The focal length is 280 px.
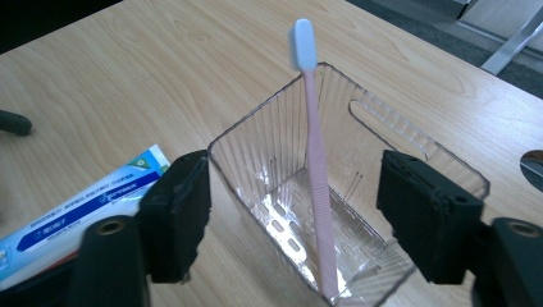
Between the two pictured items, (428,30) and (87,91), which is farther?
(428,30)

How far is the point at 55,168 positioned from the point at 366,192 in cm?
29.3

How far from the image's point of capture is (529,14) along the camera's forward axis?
48.72 inches

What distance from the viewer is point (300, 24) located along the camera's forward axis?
0.15 m

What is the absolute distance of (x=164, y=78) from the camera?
0.33m

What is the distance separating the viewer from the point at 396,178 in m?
0.09

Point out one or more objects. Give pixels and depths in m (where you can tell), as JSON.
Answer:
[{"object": "blue-and-white toothpaste tube", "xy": [82, 206], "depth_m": 0.223}, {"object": "clear ribbed plastic bin", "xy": [359, 211]}, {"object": "pink toothbrush", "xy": [316, 173], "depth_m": 0.175}]

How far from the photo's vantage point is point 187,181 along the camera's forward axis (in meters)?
0.08

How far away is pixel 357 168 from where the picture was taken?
0.20m

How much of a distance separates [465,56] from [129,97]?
53.04 inches

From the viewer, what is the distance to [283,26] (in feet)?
1.23

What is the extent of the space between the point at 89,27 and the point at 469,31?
1.49 meters

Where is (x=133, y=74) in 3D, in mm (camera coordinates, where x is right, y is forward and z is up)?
(-167, 337, 96)

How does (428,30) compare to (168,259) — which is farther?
(428,30)

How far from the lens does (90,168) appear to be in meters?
0.27

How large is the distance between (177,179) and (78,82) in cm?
34.3

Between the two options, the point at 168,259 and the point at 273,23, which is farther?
the point at 273,23

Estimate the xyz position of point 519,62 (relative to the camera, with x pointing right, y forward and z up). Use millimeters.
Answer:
(1034, 1152, 380)
